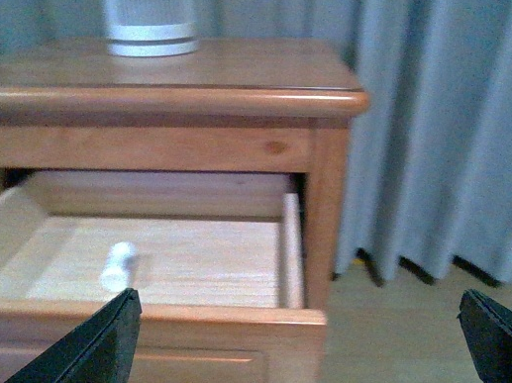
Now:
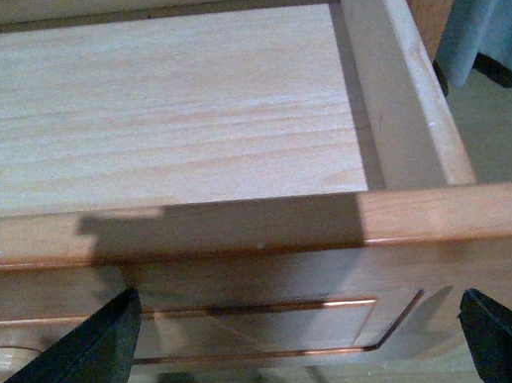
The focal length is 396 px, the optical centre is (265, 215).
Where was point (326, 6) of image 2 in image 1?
[275, 225]
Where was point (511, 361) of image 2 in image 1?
on the gripper
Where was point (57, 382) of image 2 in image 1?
on the gripper
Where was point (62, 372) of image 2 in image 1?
on the gripper
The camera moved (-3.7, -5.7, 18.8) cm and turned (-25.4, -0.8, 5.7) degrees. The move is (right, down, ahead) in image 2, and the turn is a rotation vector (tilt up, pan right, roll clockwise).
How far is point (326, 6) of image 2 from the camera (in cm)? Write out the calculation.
In image 1: (275, 225)
Lens distortion: small
With the camera's turn undone = (275, 225) rotated by (25.4, 0.8, -5.7) degrees = (273, 38)
Shift in x = 273 - 326 = -53 px
Pixels from centre = 273 - 265 = 8 px
Depth = (focal length * move right - pixels from centre * move ahead) / shift = (396 * (-3.7) - 8 * 18.8) / (-53) = (-1465.2 - 150.4) / (-53) = -1615.6 / (-53) = 30.5 cm
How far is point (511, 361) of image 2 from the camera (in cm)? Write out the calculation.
In image 1: it moves with the camera, so can't triangulate
Depth by eye ≈ 8.3 cm
